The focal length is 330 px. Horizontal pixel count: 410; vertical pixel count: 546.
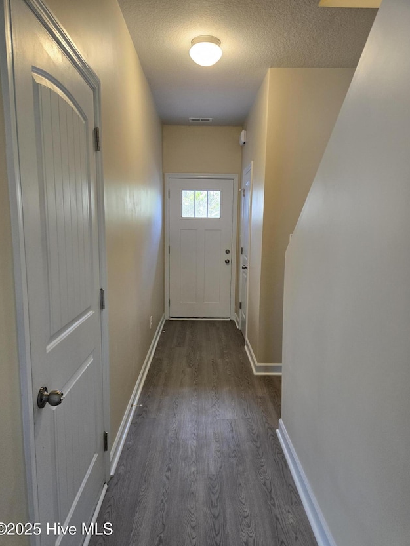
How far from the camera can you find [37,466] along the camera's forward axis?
38.4 inches

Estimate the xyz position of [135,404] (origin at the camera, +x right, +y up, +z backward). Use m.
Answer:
(-0.53, -0.99, -2.52)

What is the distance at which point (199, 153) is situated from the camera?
4549 millimetres

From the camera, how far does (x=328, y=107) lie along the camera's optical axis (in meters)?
2.94

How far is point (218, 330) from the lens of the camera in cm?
439

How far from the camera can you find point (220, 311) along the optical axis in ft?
16.0

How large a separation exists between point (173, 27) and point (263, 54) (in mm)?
774

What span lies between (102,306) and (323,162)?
4.04 feet

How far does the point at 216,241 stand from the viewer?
4.73 m

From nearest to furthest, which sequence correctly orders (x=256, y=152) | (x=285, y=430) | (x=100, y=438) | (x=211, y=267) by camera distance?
1. (x=100, y=438)
2. (x=285, y=430)
3. (x=256, y=152)
4. (x=211, y=267)

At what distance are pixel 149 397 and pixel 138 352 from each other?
0.36 meters

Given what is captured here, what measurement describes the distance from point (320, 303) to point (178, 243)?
11.2ft

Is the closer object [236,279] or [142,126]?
[142,126]

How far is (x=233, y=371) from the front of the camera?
320 cm

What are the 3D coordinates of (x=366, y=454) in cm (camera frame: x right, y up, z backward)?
(50, -57, -104)

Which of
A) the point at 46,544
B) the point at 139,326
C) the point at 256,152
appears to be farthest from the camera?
the point at 256,152

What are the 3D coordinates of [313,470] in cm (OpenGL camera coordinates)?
(51, -92, -154)

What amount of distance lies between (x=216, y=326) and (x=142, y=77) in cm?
302

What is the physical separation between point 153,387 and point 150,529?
135 centimetres

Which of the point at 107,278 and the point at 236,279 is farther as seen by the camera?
the point at 236,279

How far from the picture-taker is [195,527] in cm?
153

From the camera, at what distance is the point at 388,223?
945mm

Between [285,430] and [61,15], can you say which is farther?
[285,430]
